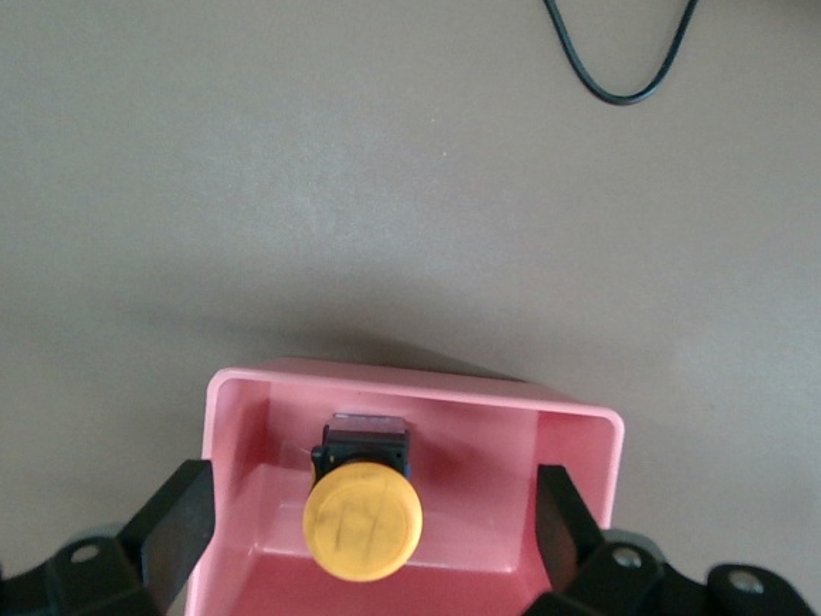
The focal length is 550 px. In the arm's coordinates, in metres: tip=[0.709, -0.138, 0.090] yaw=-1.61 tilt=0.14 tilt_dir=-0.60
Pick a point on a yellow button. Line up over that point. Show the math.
Yellow button: pixel (363, 510)
Where the gripper would land: (379, 457)
Gap right in the picture ≈ -0.005 m
Gap up in the picture ≈ -0.014 m
Picture right, in the arm's axes = (cos(yaw), sin(yaw)) = (cos(-1.61), sin(-1.61)) = (-0.039, -0.999)
Picture up, in the arm's axes = (-sin(yaw), cos(yaw)) = (0.999, -0.039)
Move = gap right × picture right + gap up × picture up = -0.005 × (-0.039, -0.999) + (-0.014) × (0.999, -0.039) = (-0.014, 0.006) m
Target = tip + move = (0.709, -0.138) + (-0.014, 0.006) = (0.695, -0.132) m
Length of the move = √((-0.014)² + 0.006²) = 0.015 m
Lined up before the move (within 0.02 m)? 0.015 < 0.02, so yes
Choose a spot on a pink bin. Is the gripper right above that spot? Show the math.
Pink bin: pixel (484, 432)
Where the gripper would land: (379, 457)
Gap right in the picture ≈ 0.050 m
Gap up in the picture ≈ -0.014 m (as if seen from straight overhead; perspective puts the point's pixel above the landing spot)
Picture right, in the arm's axes = (cos(yaw), sin(yaw)) = (cos(-1.61), sin(-1.61)) = (-0.039, -0.999)
Picture up, in the arm's axes = (-sin(yaw), cos(yaw)) = (0.999, -0.039)
Move = gap right × picture right + gap up × picture up = 0.050 × (-0.039, -0.999) + (-0.014) × (0.999, -0.039) = (-0.016, -0.049) m
Target = tip + move = (0.709, -0.138) + (-0.016, -0.049) = (0.693, -0.187) m
Length of the move = √((-0.016)² + (-0.049)²) = 0.052 m
Lined up (within 0.02 m)? 0.052 ≥ 0.02, so no
